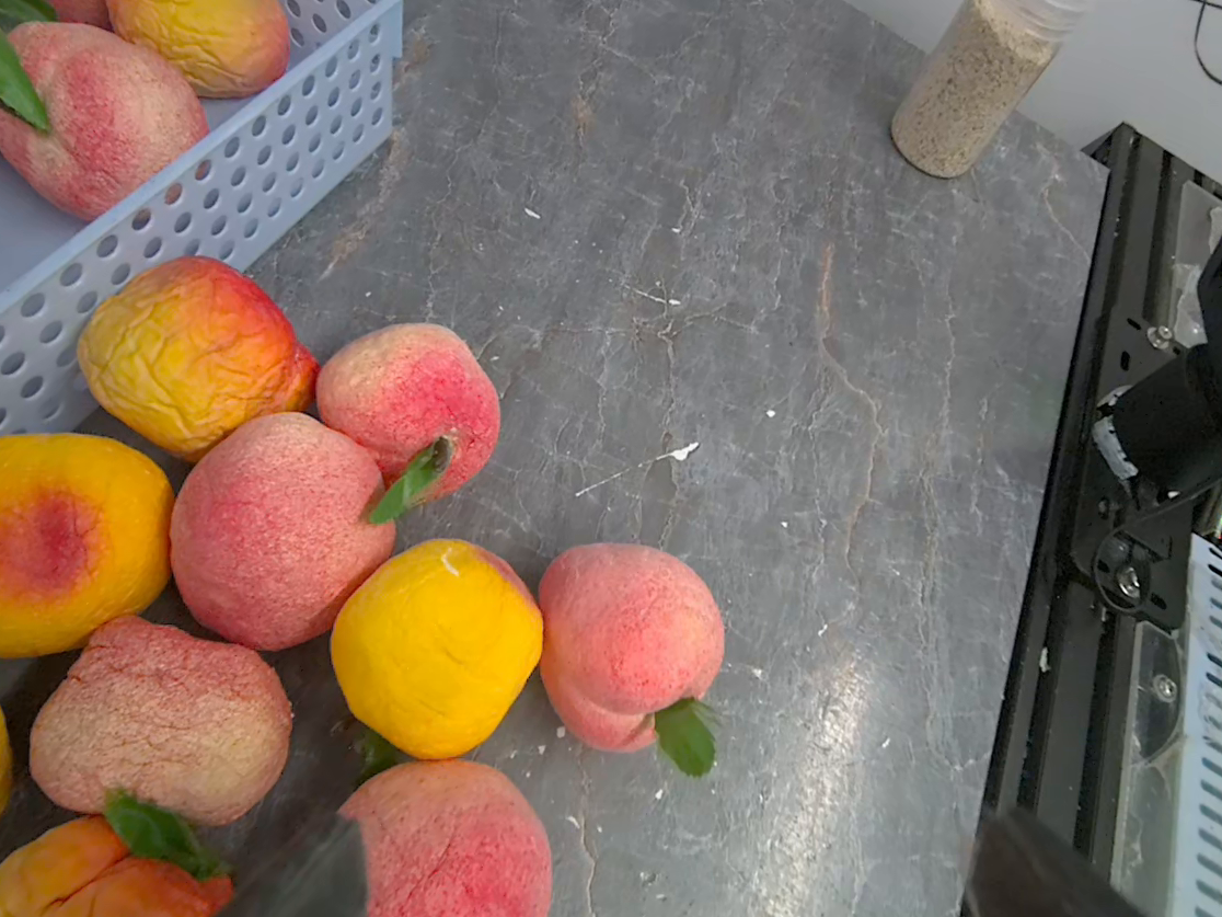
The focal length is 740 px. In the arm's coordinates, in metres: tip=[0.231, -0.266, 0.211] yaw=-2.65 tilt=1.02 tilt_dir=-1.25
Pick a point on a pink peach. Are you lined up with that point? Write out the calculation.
Pink peach: at (448, 901)
Spot straight below the gripper: (535, 865)
Gap right in the image: about -0.023 m
Gap up in the image: about -0.008 m
Image right, in the arm's axes = (cos(yaw), sin(yaw)) = (cos(-2.65), sin(-2.65)) = (-0.882, -0.472)
Image up, in the arm's axes = (-sin(yaw), cos(yaw)) = (0.472, -0.882)
Move = gap right * image right + gap up * image up = -0.023 * (-0.882, -0.472) + (-0.008) * (0.472, -0.882) = (0.017, 0.018) m
New position = tip + move = (0.231, -0.266) + (0.017, 0.018) = (0.248, -0.248) m
Distance to move = sqrt(0.017^2 + 0.018^2) = 0.025 m
Lined up (within 0.02 m)? 0.025 >= 0.02, so no
